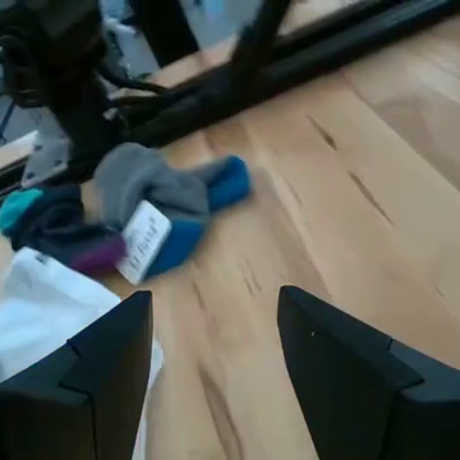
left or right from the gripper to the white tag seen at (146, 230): left
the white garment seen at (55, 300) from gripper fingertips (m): 0.15
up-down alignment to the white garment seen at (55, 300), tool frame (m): down by 0.06
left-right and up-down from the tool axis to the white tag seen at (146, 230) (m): left by 0.04, then down by 0.04
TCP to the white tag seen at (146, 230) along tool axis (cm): 16
